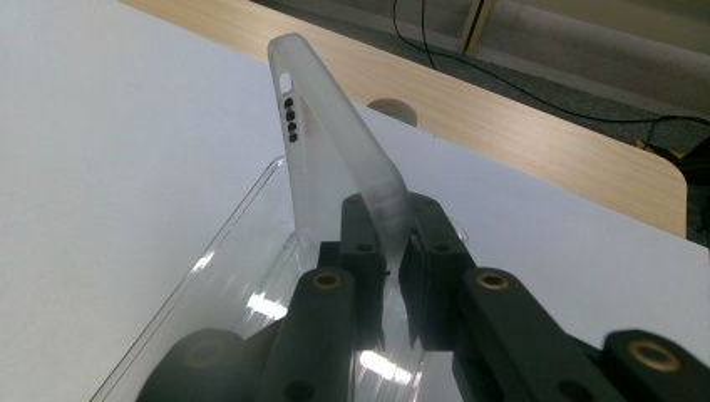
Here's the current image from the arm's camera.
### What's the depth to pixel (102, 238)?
0.230 meters

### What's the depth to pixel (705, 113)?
1.353 meters

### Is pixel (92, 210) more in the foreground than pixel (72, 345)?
no

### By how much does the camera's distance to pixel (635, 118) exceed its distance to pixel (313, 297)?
1.280 meters

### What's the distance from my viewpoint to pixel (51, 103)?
0.289 meters

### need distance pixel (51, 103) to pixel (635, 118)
1.683 meters

